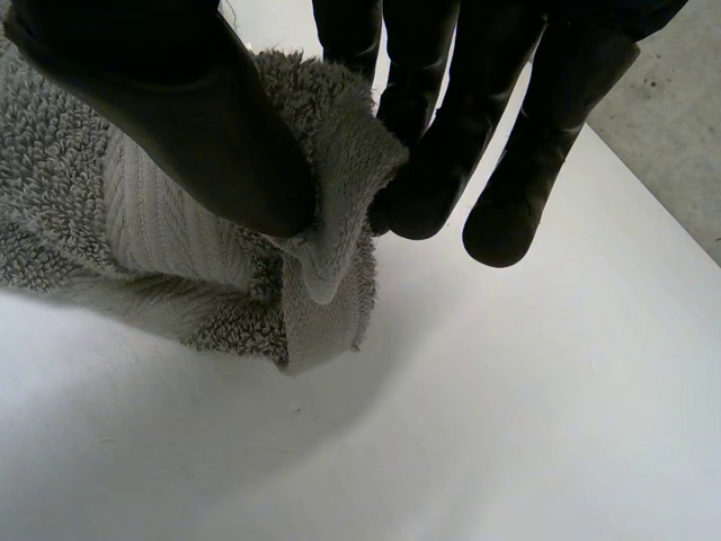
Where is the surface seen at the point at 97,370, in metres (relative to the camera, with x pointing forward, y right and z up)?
(0.144, -0.085, -0.034)

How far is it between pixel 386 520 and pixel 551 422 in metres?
0.116

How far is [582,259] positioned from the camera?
1.132 feet

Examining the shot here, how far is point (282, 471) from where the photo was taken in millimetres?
155

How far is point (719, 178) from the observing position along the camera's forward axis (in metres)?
0.493

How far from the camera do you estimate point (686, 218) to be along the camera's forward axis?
52.4 cm

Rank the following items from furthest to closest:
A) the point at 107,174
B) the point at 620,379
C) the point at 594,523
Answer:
the point at 620,379
the point at 594,523
the point at 107,174

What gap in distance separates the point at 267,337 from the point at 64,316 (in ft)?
0.224

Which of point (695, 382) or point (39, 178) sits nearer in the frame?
point (39, 178)

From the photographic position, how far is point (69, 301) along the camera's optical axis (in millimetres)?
152

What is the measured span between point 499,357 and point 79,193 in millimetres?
208

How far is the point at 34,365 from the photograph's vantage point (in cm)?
13.6

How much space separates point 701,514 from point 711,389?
12.0 cm

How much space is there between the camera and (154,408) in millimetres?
146

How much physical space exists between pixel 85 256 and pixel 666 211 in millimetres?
602

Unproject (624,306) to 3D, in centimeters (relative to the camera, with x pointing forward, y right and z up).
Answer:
(33.7, 20.5, -3.0)

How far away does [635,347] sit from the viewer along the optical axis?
1.026 ft

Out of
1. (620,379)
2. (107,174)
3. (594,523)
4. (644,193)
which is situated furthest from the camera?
(644,193)

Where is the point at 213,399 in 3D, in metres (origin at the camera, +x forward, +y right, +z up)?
(0.157, -0.051, -0.047)

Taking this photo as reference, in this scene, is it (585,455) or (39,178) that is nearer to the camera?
(39,178)

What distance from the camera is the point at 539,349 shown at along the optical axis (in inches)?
10.24

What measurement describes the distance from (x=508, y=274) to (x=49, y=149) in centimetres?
24.8

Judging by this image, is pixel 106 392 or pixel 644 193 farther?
pixel 644 193
